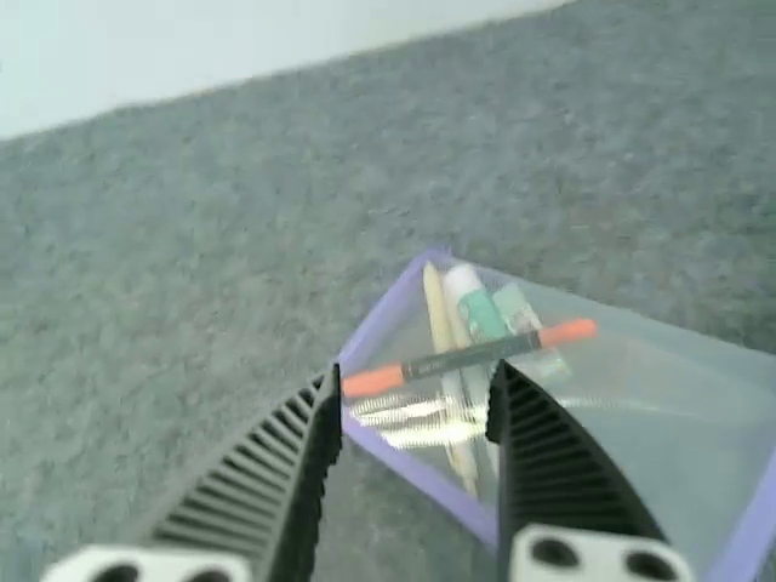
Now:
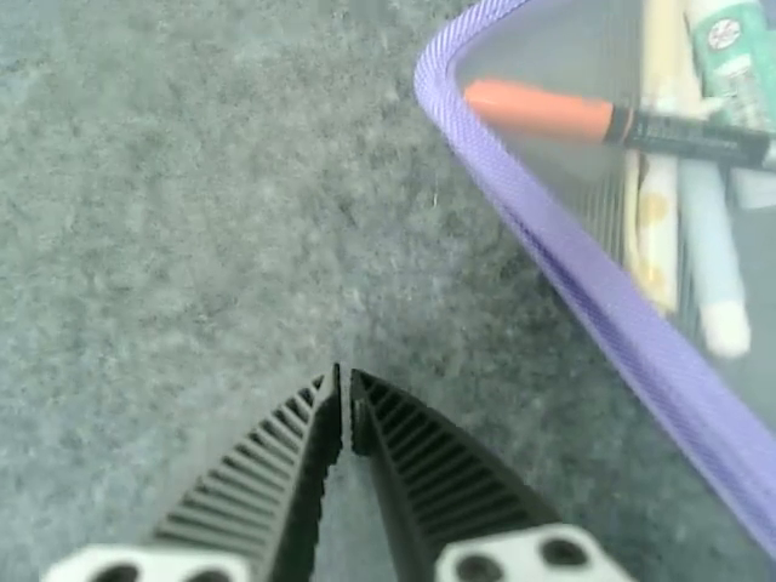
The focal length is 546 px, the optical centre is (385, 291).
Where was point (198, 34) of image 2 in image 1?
[188, 359]
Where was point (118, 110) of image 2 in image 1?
[148, 420]
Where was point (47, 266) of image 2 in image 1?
[123, 531]
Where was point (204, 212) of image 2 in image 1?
hidden
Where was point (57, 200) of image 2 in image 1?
[121, 487]
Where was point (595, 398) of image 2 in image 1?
[450, 539]
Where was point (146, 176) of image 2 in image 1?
[173, 459]
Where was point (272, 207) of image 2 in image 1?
hidden
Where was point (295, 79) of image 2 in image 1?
[251, 377]
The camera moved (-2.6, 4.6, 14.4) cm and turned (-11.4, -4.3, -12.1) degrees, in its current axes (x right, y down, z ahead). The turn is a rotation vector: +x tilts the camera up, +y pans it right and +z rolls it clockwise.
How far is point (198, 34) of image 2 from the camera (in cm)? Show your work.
Same point in image 1: (188, 359)
Lens distortion: small
Corrected for the turn = (188, 359) rotated by (11.4, 4.3, 12.1) degrees = (234, 213)
Disparity in y = 213 - 34 = 179 px
Pixels from centre = 213 - 291 = -78 px
Depth = (focal length × move down - pixels from centre × move ahead) / disparity = (546 × 4.6 - (-78) × 14.4) / 179 = (2511.6 - (-1123.2)) / 179 = 3634.8 / 179 = 20.3 cm
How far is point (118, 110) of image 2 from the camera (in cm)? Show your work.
Same point in image 1: (148, 420)
Lens distortion: small
Corrected for the turn = (148, 420) rotated by (11.4, 4.3, 12.1) degrees = (189, 262)
Disparity in y = 262 - 110 = 152 px
Pixels from centre = 262 - 291 = -29 px
Depth = (focal length × move down - pixels from centre × move ahead) / disparity = (546 × 4.6 - (-29) × 14.4) / 152 = (2511.6 - (-417.6)) / 152 = 2929.2 / 152 = 19.3 cm
